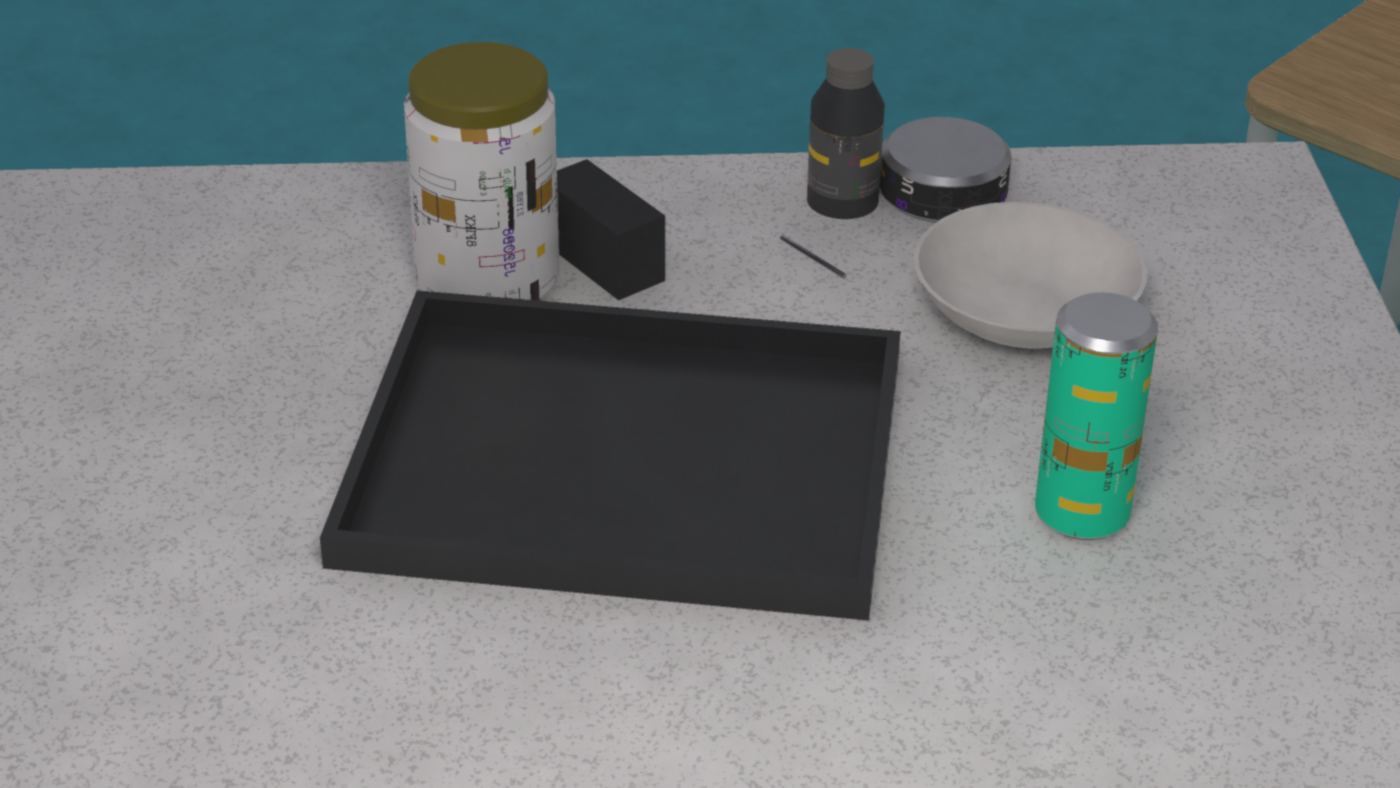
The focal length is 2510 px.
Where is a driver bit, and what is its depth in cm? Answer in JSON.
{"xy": [813, 256], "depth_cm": 159.5}
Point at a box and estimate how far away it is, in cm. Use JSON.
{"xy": [609, 231], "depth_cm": 153.4}
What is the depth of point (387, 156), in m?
3.134
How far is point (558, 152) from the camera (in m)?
3.146
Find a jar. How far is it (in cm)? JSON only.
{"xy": [483, 172], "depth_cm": 147.4}
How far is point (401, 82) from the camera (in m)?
3.283
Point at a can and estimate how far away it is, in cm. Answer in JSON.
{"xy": [943, 167], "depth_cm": 162.2}
